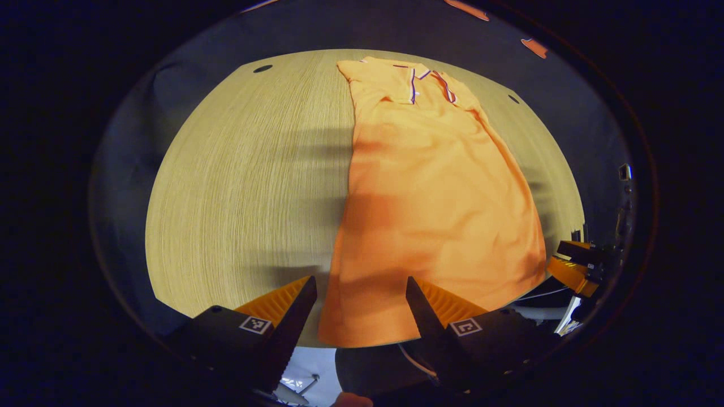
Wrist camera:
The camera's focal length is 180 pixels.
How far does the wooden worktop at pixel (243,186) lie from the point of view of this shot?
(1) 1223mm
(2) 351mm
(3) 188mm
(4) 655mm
(3) 188mm
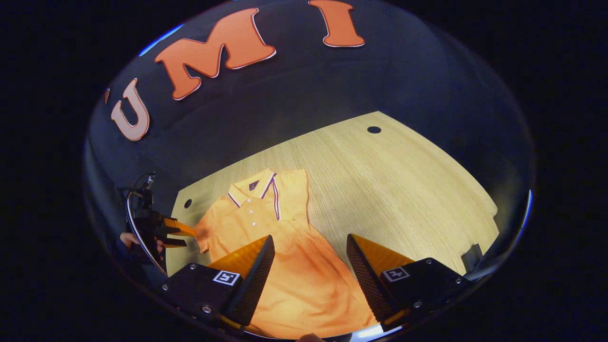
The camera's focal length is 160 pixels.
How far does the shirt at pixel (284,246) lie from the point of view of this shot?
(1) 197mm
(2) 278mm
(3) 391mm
(2) 278mm
